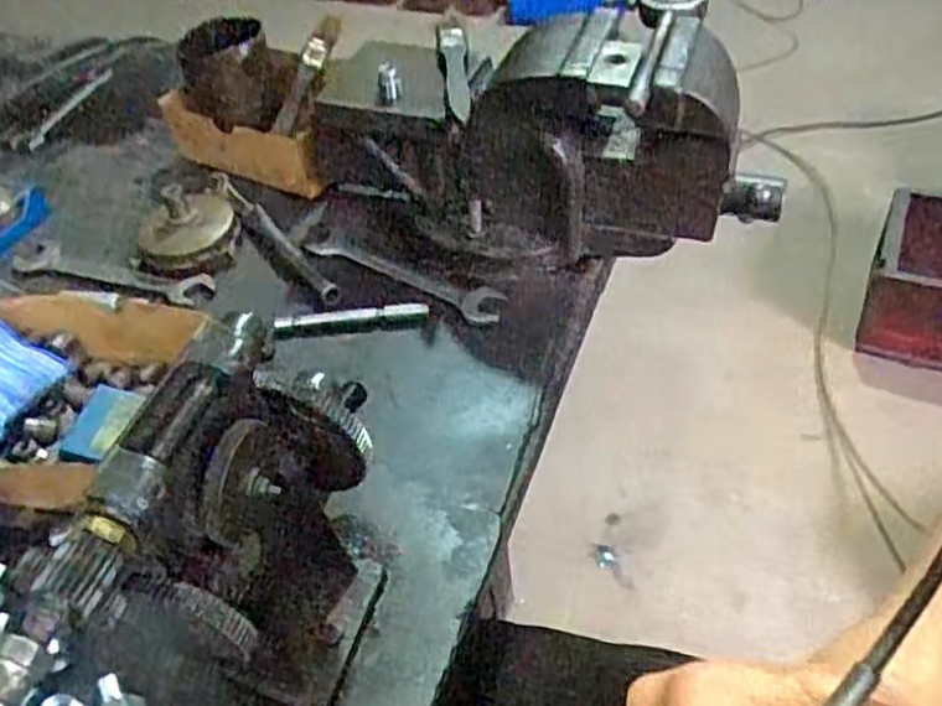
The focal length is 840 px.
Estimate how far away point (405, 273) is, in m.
0.62
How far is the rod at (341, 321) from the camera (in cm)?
58.6
